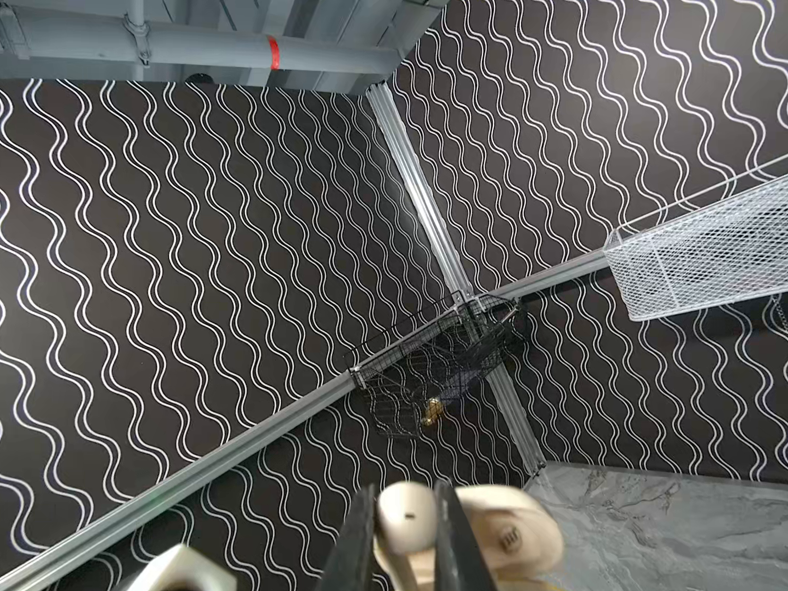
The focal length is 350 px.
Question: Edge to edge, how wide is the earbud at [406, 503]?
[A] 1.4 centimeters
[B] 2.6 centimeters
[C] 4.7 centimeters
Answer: A

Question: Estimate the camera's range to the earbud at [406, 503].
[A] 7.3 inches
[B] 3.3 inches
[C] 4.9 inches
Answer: B

